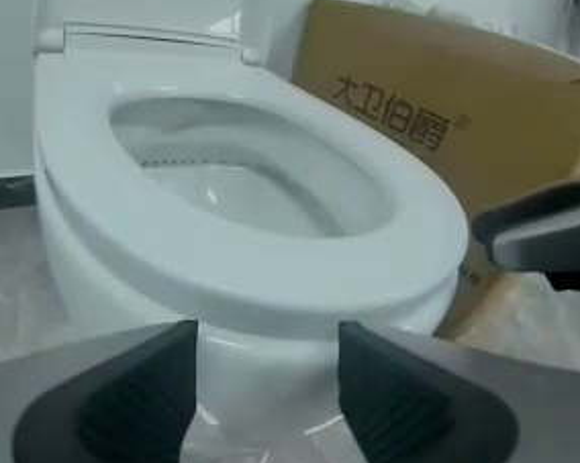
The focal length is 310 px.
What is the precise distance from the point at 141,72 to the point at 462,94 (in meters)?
0.58

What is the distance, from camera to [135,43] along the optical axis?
1.216 ft

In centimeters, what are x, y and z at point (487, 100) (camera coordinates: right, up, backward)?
(38.0, 23.3, -50.2)

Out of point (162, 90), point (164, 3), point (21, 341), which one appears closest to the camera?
point (162, 90)

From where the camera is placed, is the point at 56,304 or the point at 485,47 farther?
the point at 56,304

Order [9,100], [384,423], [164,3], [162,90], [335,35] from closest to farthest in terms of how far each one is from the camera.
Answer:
1. [384,423]
2. [162,90]
3. [164,3]
4. [9,100]
5. [335,35]

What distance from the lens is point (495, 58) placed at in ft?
1.53

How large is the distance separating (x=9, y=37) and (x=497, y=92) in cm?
99.6

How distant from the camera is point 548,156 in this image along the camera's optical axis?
17.48 inches

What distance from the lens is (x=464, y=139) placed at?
557 mm

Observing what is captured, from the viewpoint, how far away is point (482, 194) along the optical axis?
21.91 inches

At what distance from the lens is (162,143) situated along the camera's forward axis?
0.40 meters

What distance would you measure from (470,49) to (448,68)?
5.9cm

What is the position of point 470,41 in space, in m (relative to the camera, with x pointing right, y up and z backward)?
(0.364, 0.355, -0.490)

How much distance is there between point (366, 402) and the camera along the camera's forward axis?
0.09 metres

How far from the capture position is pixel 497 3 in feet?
4.55

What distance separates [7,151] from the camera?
1.828 feet

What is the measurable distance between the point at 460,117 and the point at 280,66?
22.60 inches

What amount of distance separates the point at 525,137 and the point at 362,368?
58.4 centimetres

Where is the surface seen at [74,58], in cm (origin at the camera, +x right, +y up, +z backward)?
(-28.0, 21.8, -30.4)

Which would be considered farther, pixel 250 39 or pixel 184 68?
pixel 250 39

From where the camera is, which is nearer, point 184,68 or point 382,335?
point 382,335

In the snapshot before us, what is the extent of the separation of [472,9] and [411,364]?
77.39 inches
